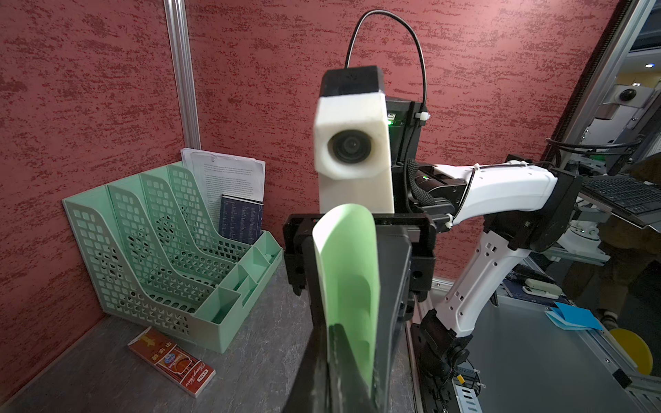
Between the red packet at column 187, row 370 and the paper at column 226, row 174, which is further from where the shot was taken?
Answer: the paper
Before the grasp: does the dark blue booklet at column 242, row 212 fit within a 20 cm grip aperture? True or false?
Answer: true
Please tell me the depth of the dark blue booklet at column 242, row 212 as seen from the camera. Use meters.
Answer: Roughly 0.71 m.
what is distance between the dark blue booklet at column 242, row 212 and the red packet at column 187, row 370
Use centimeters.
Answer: Around 38 cm, point to point.
